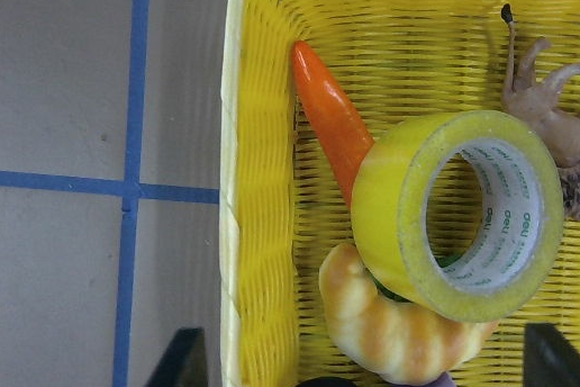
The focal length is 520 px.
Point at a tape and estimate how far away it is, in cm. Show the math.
Pixel: (508, 260)
Edge pixels: (353, 227), (563, 208)
Span in the image = √((563 − 353)² + (227 − 208)²) = 211 px
Real span ≈ 11.7 cm
Depth = focal length × real span ÷ span in the image = 520 × 11.7 ÷ 211 = 28.8 cm
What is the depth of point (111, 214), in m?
0.343
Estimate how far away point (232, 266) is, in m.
0.279
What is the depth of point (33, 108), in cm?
33.3
